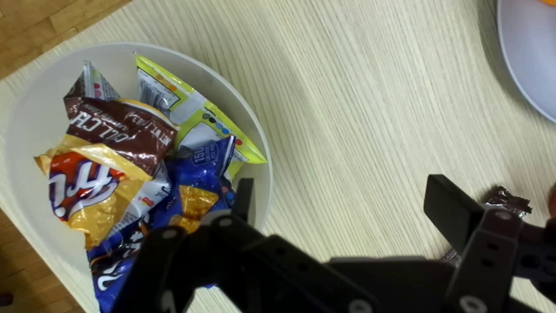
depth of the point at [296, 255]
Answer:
3.6 in
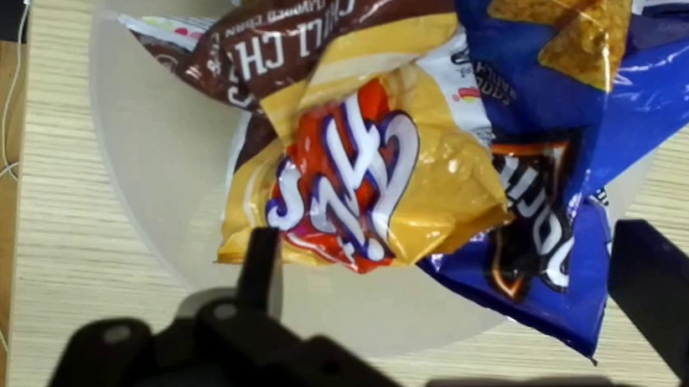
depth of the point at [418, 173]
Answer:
6.8 in
